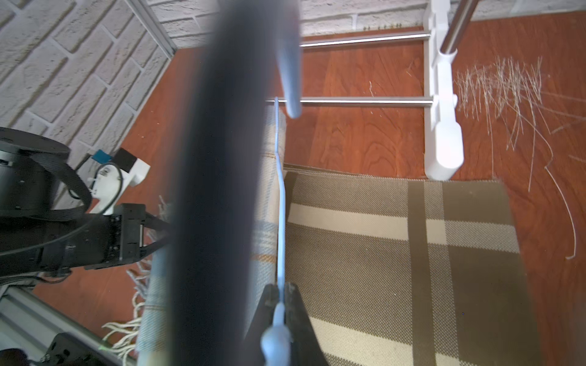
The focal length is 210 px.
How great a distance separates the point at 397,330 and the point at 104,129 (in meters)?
0.781

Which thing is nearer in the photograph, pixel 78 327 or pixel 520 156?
pixel 520 156

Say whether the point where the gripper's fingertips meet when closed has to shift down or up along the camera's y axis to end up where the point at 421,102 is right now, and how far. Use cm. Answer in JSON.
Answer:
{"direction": "up", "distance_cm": 16.9}

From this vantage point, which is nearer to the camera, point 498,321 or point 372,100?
point 498,321

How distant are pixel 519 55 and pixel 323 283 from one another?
50.8 cm

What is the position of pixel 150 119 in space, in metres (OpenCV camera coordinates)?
(-0.373, -0.158, 0.580)

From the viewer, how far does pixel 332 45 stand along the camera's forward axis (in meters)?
0.500

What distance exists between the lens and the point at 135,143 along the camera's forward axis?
54.6 cm

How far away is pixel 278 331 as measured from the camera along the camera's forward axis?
2.71 inches

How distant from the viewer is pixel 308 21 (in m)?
0.541

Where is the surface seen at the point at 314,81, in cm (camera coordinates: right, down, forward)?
(7.4, -21.2, 47.7)

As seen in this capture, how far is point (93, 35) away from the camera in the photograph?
0.530 m

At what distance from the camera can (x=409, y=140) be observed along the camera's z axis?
1.167 ft

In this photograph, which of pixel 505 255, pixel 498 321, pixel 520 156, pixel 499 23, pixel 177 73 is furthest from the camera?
pixel 177 73

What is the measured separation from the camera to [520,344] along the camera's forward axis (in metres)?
0.224

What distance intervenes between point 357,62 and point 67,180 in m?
0.526

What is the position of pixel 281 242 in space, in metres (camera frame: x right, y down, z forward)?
(-0.001, 0.033, 0.116)

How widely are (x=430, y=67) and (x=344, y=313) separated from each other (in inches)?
16.25

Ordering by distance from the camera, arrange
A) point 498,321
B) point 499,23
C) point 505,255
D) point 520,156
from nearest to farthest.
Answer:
point 498,321, point 505,255, point 520,156, point 499,23

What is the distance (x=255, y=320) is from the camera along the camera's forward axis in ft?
0.231

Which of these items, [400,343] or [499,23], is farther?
[499,23]

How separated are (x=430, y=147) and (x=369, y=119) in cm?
11.9

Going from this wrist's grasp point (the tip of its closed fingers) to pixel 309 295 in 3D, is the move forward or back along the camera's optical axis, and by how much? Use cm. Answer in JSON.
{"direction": "forward", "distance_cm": 20.1}

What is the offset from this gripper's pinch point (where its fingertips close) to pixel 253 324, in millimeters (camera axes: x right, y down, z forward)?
(-10, -6, -27)

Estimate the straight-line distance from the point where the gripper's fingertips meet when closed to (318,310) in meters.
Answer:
0.230

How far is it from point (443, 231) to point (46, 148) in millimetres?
463

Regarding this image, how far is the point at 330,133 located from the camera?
1.332ft
